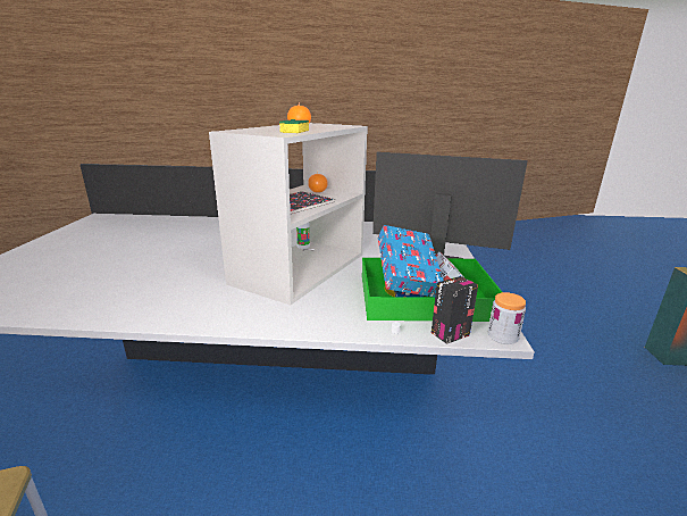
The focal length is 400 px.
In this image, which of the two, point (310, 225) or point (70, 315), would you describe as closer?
point (70, 315)

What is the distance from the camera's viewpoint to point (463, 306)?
3.397 ft

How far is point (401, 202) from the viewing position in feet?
4.924

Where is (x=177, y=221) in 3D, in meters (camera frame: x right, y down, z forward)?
(-0.841, -0.188, 2.015)

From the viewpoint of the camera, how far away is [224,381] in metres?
2.305

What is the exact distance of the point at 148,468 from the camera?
175.9 centimetres

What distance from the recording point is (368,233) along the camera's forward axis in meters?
1.879

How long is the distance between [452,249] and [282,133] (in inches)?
35.64

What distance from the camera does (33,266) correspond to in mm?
1474

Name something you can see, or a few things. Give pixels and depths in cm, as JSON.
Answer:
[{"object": "box", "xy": [453, 309], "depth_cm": 101.9}, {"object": "jar", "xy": [507, 318], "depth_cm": 102.7}, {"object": "monitor", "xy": [449, 198], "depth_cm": 141.5}]

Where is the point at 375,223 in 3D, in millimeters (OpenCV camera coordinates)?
(125, -136, 1562)

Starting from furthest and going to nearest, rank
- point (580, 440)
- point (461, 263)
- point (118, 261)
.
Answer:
point (580, 440), point (118, 261), point (461, 263)

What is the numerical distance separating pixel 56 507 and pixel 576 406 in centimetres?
250.8

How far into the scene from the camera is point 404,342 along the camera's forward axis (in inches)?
41.73

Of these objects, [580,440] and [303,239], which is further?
[580,440]

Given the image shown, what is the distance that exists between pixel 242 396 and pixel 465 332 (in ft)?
5.039

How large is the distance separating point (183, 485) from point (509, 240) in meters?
1.667

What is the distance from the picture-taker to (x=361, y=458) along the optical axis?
1.831 metres
